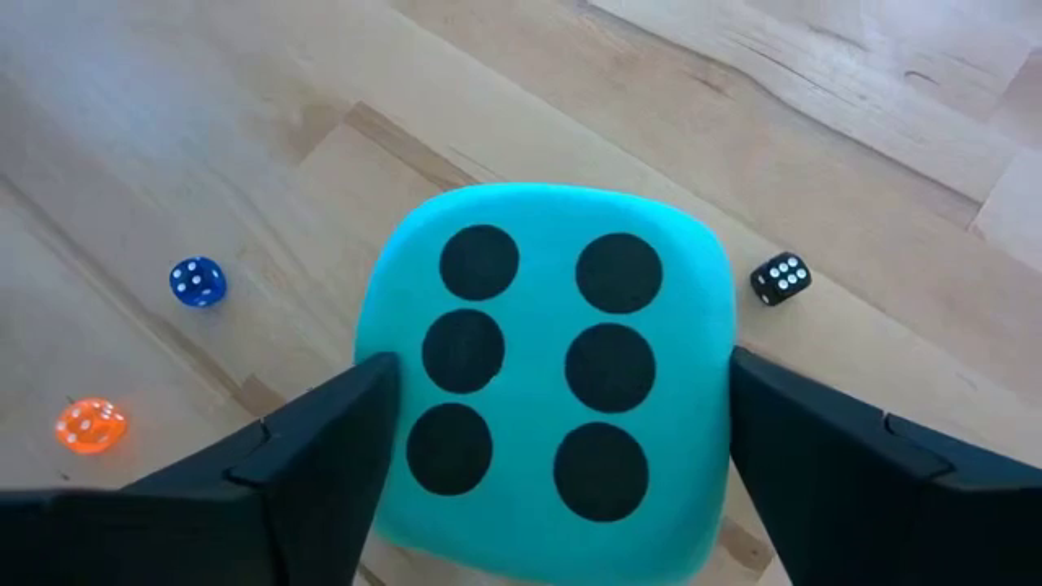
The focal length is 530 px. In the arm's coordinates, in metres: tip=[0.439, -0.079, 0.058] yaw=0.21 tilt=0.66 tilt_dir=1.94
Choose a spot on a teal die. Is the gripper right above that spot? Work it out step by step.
Teal die: at (554, 375)
Going straight down, the gripper lands at: (569, 380)
Error right in the image ≈ -0.003 m
Error up in the image ≈ 0.001 m
Image right, in the arm's axes = (cos(yaw), sin(yaw)) = (cos(0.21), sin(0.21)) = (0.978, 0.208)
Image up, in the arm's axes = (-sin(yaw), cos(yaw)) = (-0.208, 0.978)
Move = error right × image right + error up × image up = -0.003 × (0.978, 0.208) + 0.001 × (-0.208, 0.978) = (-0.003, 0.000) m
New position = tip + move = (0.439, -0.079) + (-0.003, 0.000) = (0.436, -0.079) m
Length of the move = √((-0.003)² + 0.000²) = 0.003 m
Lined up (within 0.02 m)? 0.003 < 0.02, so yes
